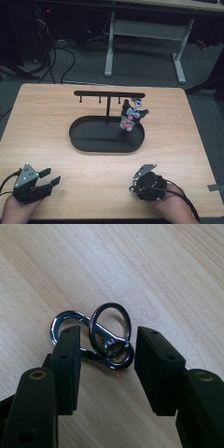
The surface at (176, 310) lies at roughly 12.9 cm from the camera.
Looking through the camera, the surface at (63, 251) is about 11.9 cm away.
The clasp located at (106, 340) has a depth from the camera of 10.6 cm.
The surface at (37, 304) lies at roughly 11.2 cm from the camera.
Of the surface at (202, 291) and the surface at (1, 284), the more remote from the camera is the surface at (202, 291).
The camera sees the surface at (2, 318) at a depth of 10.7 cm.
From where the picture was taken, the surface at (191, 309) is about 13.1 cm away.
